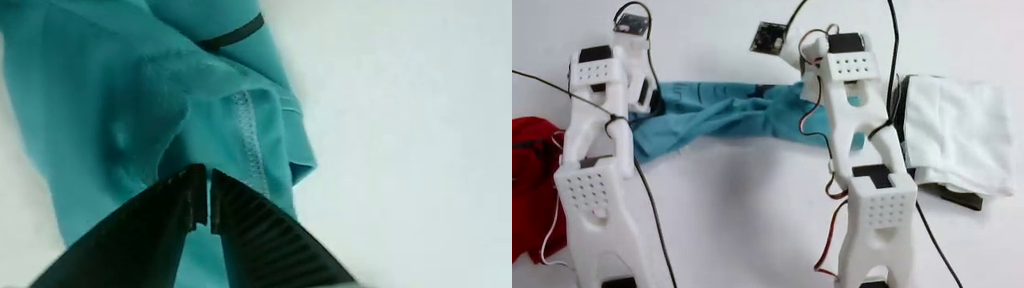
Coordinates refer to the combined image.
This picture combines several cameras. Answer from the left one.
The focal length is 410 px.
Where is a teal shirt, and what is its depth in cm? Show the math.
Position in the image: (110, 83)
Opposite edges: (10, 95), (258, 1)
Size in pixels = √((258 - 10)² + (95 - 1)²) = 265 px
Actual size ≈ 8.8 cm
Distance = focal length × actual size / size in pixels = 410 × 8.8 / 265 = 13.6 cm
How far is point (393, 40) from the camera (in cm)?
17.3
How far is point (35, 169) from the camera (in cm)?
15.7
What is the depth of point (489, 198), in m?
0.213
